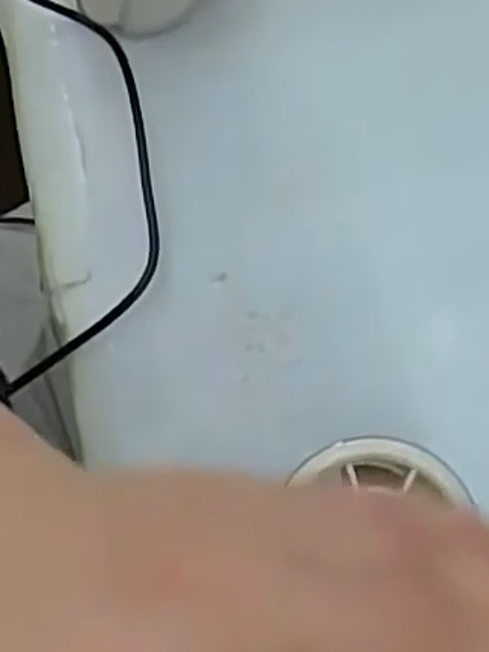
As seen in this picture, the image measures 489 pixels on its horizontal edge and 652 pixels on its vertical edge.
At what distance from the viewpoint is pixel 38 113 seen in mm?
349

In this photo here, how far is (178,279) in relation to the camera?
323 mm

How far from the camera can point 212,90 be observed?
1.121ft

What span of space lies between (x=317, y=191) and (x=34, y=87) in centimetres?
12.0

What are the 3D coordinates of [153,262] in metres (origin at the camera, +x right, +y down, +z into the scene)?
(-0.031, -0.023, 0.322)

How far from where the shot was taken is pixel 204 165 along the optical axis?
1.077 ft

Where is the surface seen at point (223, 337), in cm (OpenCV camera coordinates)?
(-0.7, 0.4, 32.2)

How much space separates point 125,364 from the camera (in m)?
0.319

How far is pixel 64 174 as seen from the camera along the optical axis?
34.4 centimetres

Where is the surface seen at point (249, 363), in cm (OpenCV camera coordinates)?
(0.2, 1.3, 31.7)

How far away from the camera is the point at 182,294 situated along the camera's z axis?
1.059ft

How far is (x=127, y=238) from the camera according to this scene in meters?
0.326

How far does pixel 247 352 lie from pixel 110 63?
0.123 meters

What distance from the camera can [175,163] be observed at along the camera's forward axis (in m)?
0.325
